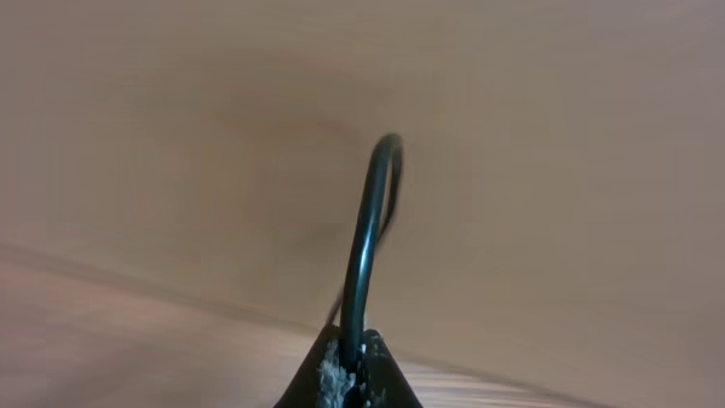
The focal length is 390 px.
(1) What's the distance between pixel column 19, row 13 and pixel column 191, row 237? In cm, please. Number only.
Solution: 17.9
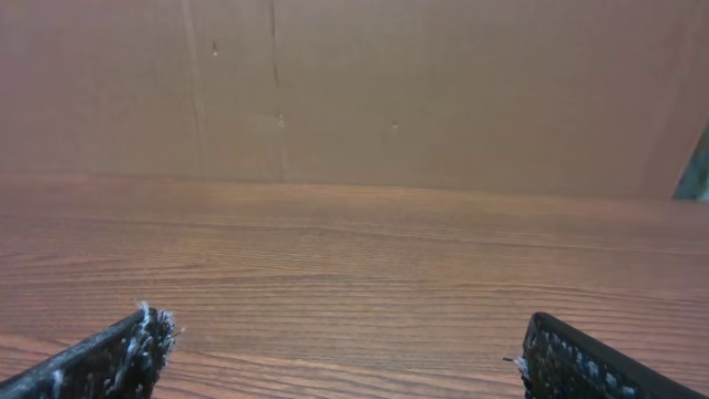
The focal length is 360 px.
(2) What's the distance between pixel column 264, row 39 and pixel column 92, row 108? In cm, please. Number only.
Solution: 34.4
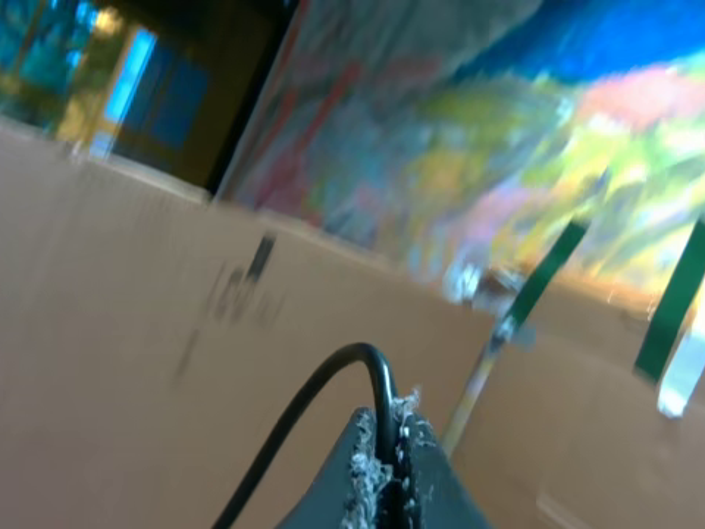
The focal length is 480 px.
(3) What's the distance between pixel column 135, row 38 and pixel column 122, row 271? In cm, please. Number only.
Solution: 192.8
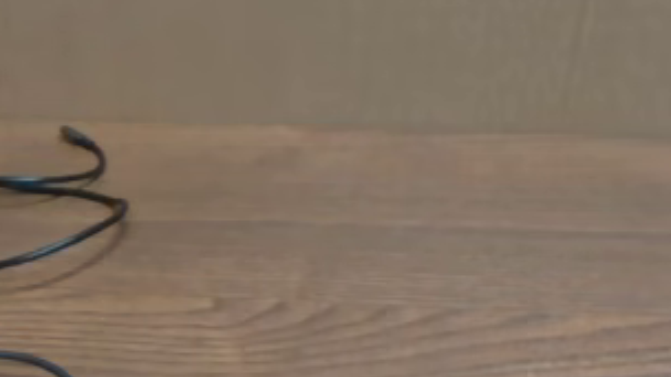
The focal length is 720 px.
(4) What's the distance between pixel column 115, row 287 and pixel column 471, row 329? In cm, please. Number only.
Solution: 20.3
